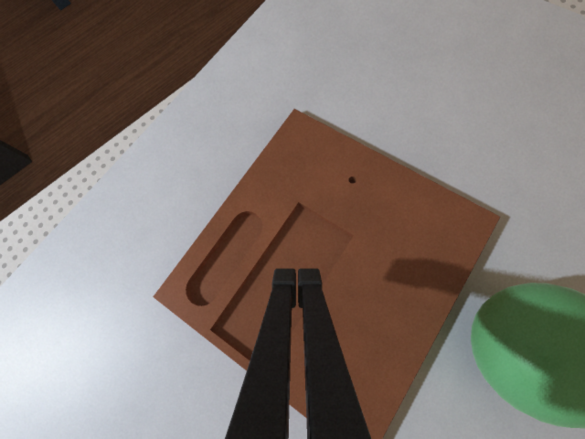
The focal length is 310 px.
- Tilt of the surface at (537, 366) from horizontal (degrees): 37
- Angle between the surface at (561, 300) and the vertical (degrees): 43
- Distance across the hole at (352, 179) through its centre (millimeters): 5
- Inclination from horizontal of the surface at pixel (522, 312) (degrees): 51
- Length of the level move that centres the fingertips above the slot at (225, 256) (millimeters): 57
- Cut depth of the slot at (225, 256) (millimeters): 7
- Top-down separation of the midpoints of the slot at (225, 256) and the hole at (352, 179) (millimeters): 103
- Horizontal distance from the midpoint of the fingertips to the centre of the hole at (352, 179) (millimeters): 83
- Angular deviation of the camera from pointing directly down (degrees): 17
